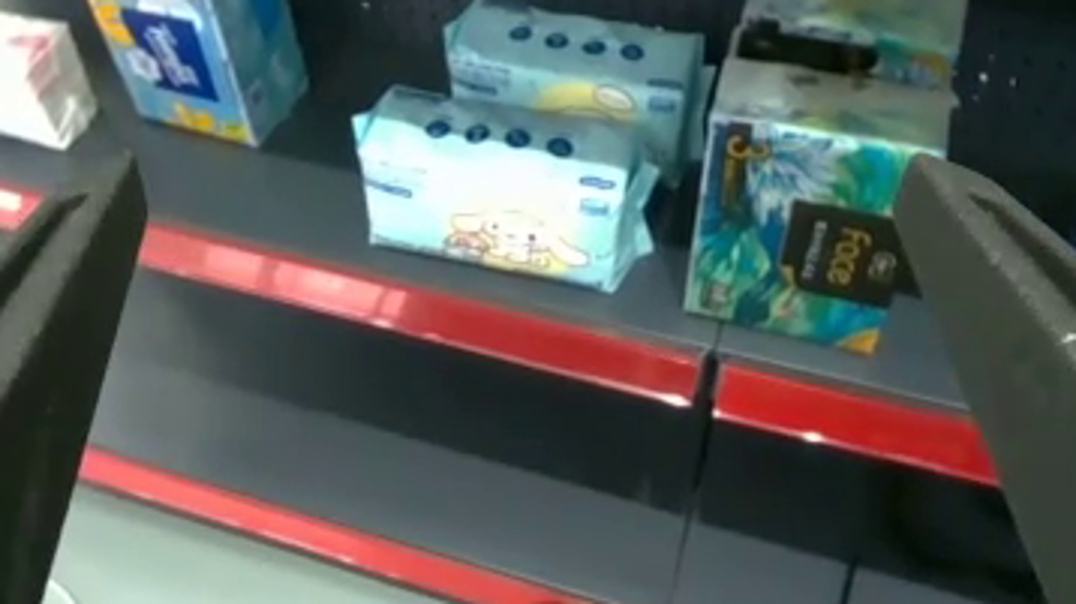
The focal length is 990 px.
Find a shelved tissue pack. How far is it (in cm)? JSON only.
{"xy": [509, 184], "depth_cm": 68.9}
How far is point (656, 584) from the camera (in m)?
0.941
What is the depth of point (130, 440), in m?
1.115
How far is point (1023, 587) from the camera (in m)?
0.902
